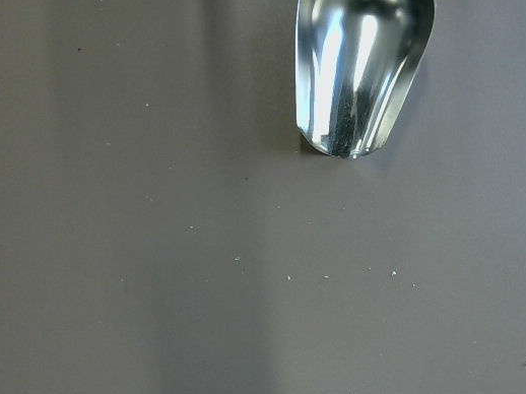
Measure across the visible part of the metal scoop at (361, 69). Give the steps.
True span ≈ 8.5 cm
Endpoints: (296, 69), (415, 69)
Span in pixels = 415 - 296 = 119 px
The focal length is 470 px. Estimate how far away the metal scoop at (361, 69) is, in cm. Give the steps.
Distance = focal length × true span / span in pixels = 470 × 8.5 / 119 = 33.6 cm
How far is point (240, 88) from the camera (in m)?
0.363
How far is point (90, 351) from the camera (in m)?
0.359
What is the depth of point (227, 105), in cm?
36.3
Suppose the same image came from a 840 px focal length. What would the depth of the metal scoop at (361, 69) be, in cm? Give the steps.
Distance = focal length × true span / span in pixels = 840 × 8.5 / 119 = 60.0 cm
